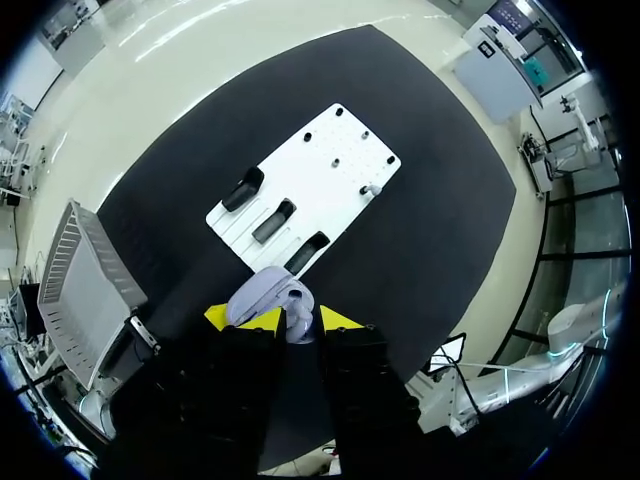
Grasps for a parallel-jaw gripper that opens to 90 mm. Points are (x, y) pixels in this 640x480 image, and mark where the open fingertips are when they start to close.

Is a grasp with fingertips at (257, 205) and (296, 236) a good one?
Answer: Yes

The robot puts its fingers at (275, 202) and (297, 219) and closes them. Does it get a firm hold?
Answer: Yes

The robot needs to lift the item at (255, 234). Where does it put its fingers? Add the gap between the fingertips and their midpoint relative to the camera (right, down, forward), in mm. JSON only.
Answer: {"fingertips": [[265, 212], [287, 229]], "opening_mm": 37, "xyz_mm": [-43, -17, 286]}

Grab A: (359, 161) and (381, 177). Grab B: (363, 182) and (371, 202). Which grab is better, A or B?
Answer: B

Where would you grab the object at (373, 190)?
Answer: [[359, 203], [376, 182]]

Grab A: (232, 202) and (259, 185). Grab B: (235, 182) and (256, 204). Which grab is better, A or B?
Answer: B

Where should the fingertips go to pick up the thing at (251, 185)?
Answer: [[234, 184], [257, 205]]

